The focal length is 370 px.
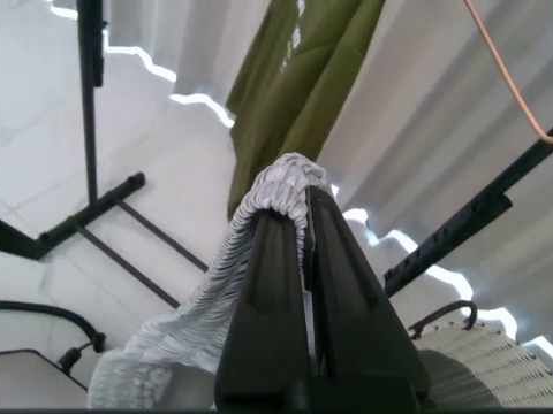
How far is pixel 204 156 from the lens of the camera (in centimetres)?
138.5

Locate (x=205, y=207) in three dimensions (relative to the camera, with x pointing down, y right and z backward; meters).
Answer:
(0.002, -0.238, -1.246)

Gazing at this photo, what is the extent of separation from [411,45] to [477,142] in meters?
0.336

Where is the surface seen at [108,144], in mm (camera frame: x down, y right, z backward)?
(-218, -580, -1269)

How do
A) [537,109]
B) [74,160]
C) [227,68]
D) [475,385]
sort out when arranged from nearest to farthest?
1. [475,385]
2. [537,109]
3. [74,160]
4. [227,68]

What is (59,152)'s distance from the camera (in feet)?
3.855

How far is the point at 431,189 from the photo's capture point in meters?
1.228

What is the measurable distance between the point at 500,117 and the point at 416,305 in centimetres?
66.5

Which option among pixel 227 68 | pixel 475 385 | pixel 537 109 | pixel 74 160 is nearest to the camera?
pixel 475 385

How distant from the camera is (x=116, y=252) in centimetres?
103.8

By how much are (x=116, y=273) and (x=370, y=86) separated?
93.6 cm

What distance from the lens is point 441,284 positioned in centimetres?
140.1

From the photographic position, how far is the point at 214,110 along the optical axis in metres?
1.554

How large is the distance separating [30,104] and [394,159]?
49.61 inches

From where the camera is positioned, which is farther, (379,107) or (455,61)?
(379,107)

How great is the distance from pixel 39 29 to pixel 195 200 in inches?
41.00

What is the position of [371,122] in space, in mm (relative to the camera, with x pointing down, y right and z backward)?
(-283, 317, -1249)

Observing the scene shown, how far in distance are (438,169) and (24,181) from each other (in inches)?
49.41

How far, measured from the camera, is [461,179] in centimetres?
119.3

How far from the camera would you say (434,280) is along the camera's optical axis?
1.403 metres

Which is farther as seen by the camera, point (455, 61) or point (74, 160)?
point (74, 160)

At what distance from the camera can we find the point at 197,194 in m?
1.268
